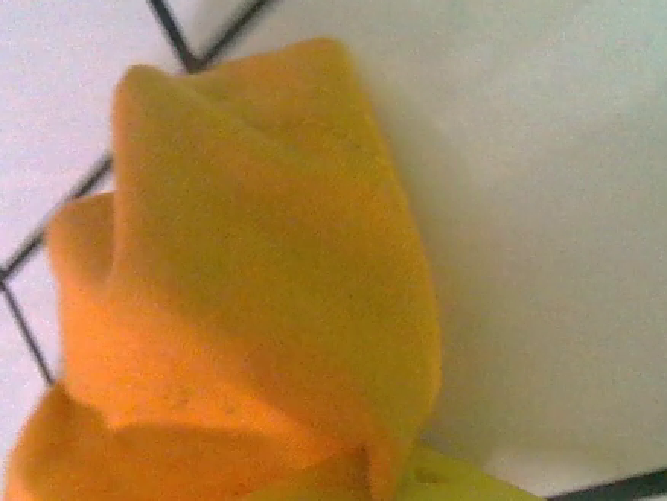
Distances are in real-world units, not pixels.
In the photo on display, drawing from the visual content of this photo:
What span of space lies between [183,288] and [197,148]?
0.94 inches

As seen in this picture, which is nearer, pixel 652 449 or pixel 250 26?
pixel 652 449

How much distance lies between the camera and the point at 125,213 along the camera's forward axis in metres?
0.11

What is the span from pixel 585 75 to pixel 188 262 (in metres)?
0.07

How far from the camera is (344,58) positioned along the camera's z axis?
100 millimetres

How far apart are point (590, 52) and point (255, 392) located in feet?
0.24

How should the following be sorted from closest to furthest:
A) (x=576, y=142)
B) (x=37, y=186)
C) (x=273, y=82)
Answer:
(x=576, y=142)
(x=273, y=82)
(x=37, y=186)

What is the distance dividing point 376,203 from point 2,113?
4.61 inches

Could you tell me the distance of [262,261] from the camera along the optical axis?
0.329ft

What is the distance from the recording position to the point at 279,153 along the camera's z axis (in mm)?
101

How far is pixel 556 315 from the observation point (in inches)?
3.51

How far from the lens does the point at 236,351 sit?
0.331 feet

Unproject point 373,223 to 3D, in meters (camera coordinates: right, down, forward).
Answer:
(0.007, -0.004, 0.096)

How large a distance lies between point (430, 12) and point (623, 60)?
0.03 meters

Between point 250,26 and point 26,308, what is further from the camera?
point 26,308

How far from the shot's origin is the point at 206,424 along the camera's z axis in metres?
0.11

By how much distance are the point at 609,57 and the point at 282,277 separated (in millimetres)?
59

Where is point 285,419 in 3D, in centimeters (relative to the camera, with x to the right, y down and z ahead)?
(-0.8, 2.8, 10.1)

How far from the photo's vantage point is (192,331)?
103 millimetres

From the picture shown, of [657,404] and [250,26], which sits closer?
[657,404]

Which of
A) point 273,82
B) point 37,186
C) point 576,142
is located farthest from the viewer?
point 37,186

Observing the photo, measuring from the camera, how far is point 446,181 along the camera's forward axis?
9.5cm

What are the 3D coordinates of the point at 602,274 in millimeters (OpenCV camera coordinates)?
(39, 4, 84)
